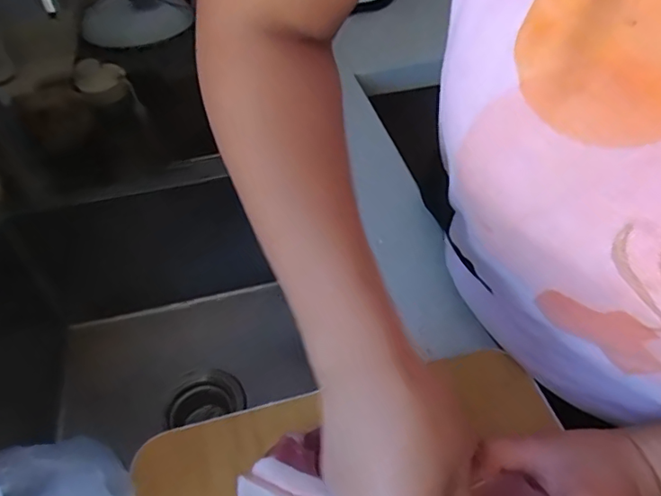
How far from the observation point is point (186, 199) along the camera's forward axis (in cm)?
65.2

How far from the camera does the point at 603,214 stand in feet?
0.60

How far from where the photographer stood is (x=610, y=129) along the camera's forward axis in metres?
0.17

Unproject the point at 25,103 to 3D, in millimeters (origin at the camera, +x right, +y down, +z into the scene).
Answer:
(-358, -170, 634)

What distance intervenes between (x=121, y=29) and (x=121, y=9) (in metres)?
0.05

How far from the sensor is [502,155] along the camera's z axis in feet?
0.64

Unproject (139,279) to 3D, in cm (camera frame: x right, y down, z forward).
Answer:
(-24.5, 4.0, 70.1)

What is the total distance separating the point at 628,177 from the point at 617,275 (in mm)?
37

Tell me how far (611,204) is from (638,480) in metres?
0.21

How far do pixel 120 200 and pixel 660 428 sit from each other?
0.55m

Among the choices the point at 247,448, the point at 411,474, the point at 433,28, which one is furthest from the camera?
the point at 433,28

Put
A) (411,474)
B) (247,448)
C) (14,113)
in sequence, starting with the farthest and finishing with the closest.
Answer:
(14,113)
(247,448)
(411,474)

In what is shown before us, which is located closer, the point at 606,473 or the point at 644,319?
the point at 644,319

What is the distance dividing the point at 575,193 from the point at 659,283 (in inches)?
1.58

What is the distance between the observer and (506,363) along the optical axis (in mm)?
421

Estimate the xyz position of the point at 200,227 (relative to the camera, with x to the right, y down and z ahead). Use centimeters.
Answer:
(-16.5, -2.7, 69.5)

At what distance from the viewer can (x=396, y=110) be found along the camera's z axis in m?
0.82

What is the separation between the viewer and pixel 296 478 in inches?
12.65

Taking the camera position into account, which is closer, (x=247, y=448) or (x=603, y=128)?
(x=603, y=128)

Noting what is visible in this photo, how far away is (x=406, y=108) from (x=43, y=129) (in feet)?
1.64

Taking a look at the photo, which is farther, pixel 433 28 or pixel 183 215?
pixel 433 28

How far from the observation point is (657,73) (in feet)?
0.51

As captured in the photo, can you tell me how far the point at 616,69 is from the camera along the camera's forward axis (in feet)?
0.53
